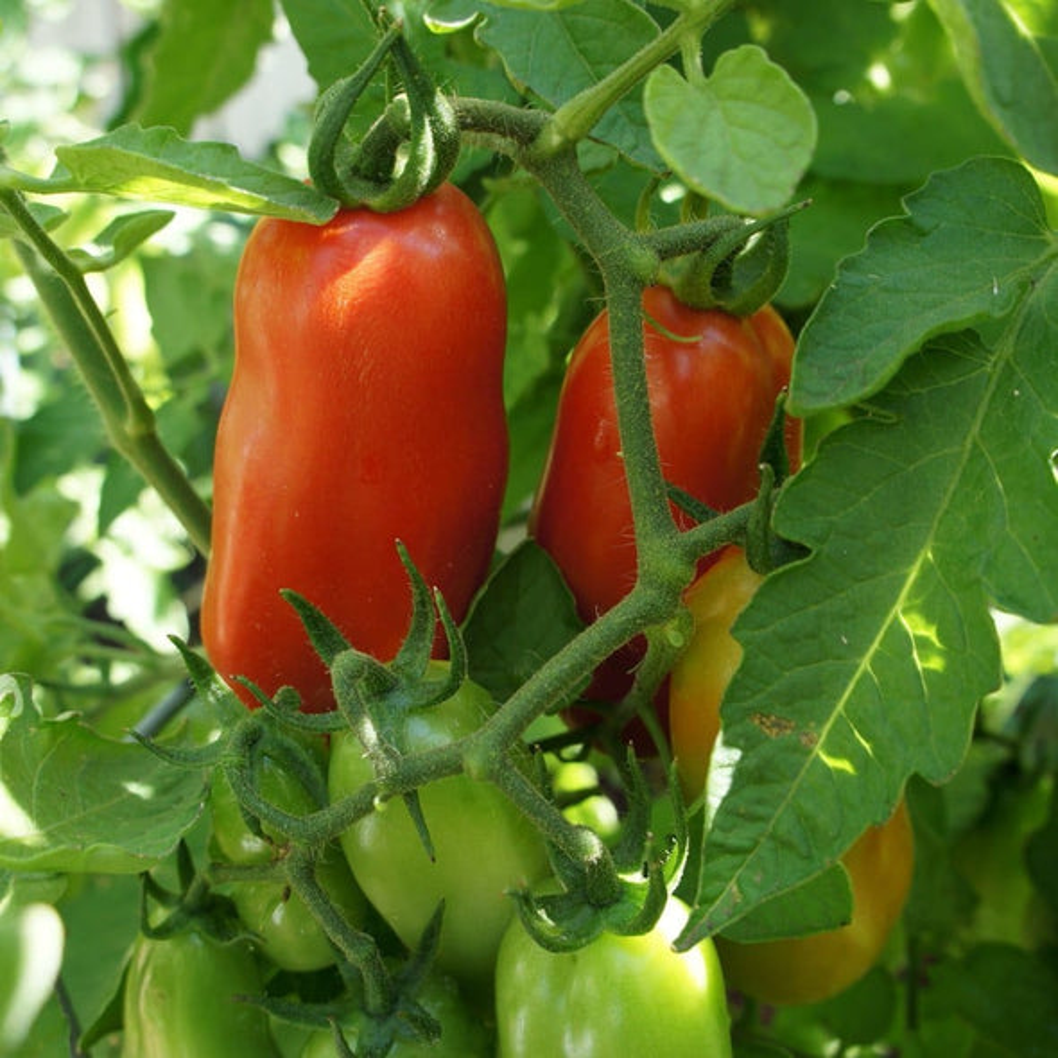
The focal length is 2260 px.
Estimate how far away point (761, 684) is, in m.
0.353
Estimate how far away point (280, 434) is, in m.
0.403
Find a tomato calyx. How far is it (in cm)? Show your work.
Location: (610, 877)
Edge pixels: (540, 945), (680, 800)
Apparent span = sqrt((680 - 540)^2 + (945 - 800)^2) = 202 px
Real span: about 3.2 cm
Depth = focal length * real span / apparent span = 2260 * 3.2 / 202 = 35.8 cm
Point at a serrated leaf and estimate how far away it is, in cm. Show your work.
Location: (185, 176)
Edge pixels: (56, 151), (336, 205)
Apparent span = sqrt((336 - 56)^2 + (205 - 151)^2) = 285 px
Real span: about 4.6 cm
Depth = focal length * real span / apparent span = 2260 * 4.6 / 285 = 36.5 cm
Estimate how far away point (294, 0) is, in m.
0.436
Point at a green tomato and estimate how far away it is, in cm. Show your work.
Location: (456, 834)
Edge pixels: (434, 662), (481, 981)
Apparent span = sqrt((481 - 434)^2 + (981 - 662)^2) = 322 px
Real span: about 5.4 cm
Depth = focal length * real span / apparent span = 2260 * 5.4 / 322 = 37.9 cm
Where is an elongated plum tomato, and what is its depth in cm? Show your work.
Location: (354, 433)
Edge pixels: (303, 705), (443, 185)
Apparent span = sqrt((443 - 303)^2 + (705 - 185)^2) = 539 px
Real span: about 9.6 cm
Depth = focal length * real span / apparent span = 2260 * 9.6 / 539 = 40.3 cm
